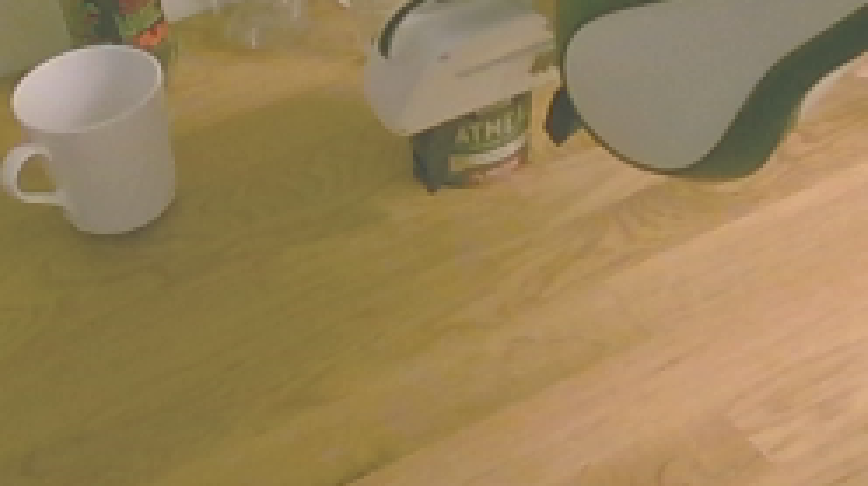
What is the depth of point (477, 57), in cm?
64.8
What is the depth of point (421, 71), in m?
0.626
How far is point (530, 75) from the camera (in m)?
0.690
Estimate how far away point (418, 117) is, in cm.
65.9
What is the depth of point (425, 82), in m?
0.633
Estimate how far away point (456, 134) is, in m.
0.720
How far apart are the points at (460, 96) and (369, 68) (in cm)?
4.6
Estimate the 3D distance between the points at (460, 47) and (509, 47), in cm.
4.1
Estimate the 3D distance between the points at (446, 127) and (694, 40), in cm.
26.3
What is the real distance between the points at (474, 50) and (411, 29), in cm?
3.4
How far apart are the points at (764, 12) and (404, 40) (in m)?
0.220
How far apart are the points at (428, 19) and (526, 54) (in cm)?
7.0
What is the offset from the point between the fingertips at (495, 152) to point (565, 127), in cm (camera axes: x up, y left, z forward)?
1.4, -4.1, 0.3
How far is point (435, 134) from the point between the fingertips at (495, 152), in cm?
8.4
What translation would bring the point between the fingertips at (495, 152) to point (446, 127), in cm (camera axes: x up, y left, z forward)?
1.5, 2.5, -9.2
